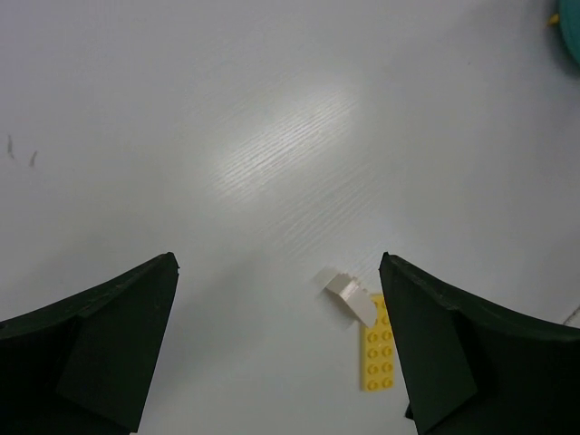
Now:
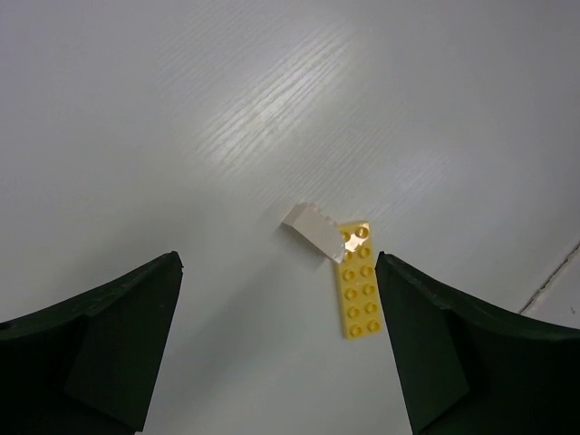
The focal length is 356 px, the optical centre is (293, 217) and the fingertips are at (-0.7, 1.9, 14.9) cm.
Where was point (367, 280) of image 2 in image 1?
[387, 343]
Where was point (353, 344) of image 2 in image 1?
[369, 396]
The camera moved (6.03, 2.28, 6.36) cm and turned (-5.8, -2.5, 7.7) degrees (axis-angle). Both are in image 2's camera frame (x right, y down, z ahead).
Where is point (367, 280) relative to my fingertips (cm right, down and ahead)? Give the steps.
In image 1: (387, 343)
Lens distortion: small
Corrected for the turn = (387, 343) rotated by (5.8, 2.5, -7.7) degrees = (414, 291)
Shift in x = 414 - 367 = 47 px
Pixels from centre = 414 - 293 = 121 px
Depth = (focal length · move right - pixels from centre · move ahead) / shift = (356 · 6.03 - 121 · 6.36) / 47 = (2146.68 - 769.56) / 47 = 1377.12 / 47 = 29.3 cm
Right of the camera = (x - centre x) · depth / focal length = (367 - 293) · 29.3 / 356 = 6.1 cm
Down from the camera = (y - centre y) · depth / focal length = (280 - 217) · 29.3 / 356 = 5.2 cm
Offset = (right, down, depth) - fingertips = (6.1, 5.2, 29.3) - (-0.7, 1.9, 14.9) = (6.8, 3.3, 14.4) cm
Would the fingertips close on that exact spot? no
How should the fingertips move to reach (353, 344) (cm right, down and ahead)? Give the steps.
In image 1: (369, 396)
Lens distortion: small
Corrected for the turn = (369, 396) rotated by (5.8, 2.5, -7.7) degrees = (402, 343)
Shift in x = 402 - 353 = 49 px
Pixels from centre = 402 - 293 = 109 px
Depth = (focal length · move right - pixels from centre · move ahead) / shift = (356 · 6.03 - 109 · 6.36) / 49 = (2146.68 - 693.24) / 49 = 1453.44 / 49 = 29.7 cm
Right of the camera = (x - centre x) · depth / focal length = (353 - 293) · 29.7 / 356 = 5.0 cm
Down from the camera = (y - centre y) · depth / focal length = (344 - 217) · 29.7 / 356 = 10.6 cm
Offset = (right, down, depth) - fingertips = (5.0, 10.6, 29.7) - (-0.7, 1.9, 14.9) = (5.7, 8.7, 14.8) cm
Would the fingertips close on that exact spot? no
